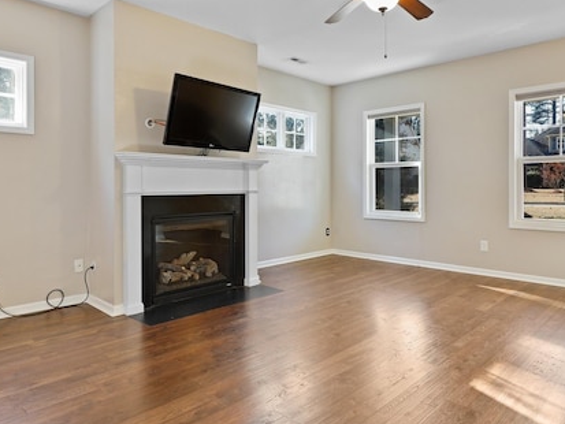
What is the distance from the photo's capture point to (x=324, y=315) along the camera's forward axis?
11.3ft

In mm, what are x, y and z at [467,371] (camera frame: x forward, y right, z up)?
(2397, 1066, -915)

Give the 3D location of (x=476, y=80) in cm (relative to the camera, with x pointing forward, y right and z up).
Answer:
(484, 233, 159)

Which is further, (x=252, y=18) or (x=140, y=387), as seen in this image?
(x=252, y=18)

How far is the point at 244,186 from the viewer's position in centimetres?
436

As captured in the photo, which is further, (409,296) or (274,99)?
(274,99)

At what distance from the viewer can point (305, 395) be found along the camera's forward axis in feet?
7.02

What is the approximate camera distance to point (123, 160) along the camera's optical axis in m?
3.41

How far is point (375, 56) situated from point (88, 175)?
3474 mm

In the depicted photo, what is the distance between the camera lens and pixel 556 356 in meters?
2.61

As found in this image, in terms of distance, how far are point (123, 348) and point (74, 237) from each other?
145 centimetres

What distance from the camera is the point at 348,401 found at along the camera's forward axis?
6.84 feet

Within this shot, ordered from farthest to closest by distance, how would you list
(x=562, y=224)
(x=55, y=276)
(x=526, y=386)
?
1. (x=562, y=224)
2. (x=55, y=276)
3. (x=526, y=386)

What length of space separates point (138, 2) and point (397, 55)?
2.94 m

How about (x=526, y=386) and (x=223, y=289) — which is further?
(x=223, y=289)

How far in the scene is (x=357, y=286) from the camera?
441 cm

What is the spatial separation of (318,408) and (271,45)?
377 centimetres

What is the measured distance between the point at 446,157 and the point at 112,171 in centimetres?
392

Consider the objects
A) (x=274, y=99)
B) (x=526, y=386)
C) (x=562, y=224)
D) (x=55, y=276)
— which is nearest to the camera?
(x=526, y=386)

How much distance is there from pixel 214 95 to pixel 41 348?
7.85ft

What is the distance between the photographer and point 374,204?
604 cm

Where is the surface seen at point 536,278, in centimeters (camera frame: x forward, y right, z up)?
(450, 279, -72)

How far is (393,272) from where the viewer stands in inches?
199
